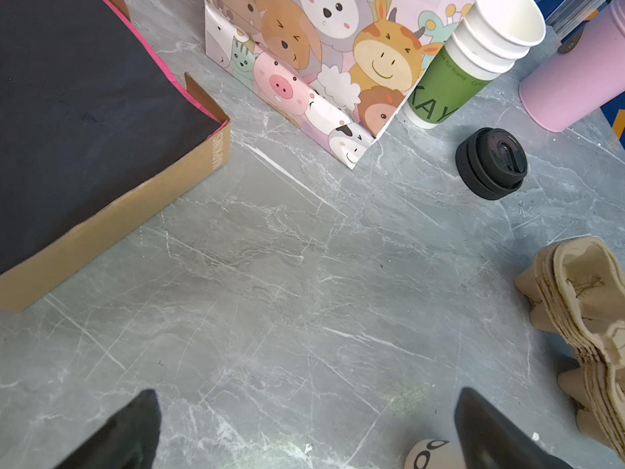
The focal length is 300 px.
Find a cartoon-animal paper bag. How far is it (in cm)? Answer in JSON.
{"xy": [330, 39], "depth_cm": 24.7}
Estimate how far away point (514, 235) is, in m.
0.405
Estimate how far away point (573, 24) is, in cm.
65.6
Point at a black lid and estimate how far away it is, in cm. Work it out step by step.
Position in the image: (490, 156)
Edges: (471, 136), (514, 191)
Size in pixels = √((514 - 471)² + (191 - 136)²) = 70 px
True size ≈ 8.8 cm
Distance = focal length × true size / size in pixels = 300 × 8.8 / 70 = 37.7 cm
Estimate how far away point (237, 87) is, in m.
0.349
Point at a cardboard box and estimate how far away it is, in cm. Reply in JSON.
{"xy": [32, 278], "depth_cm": 20.4}
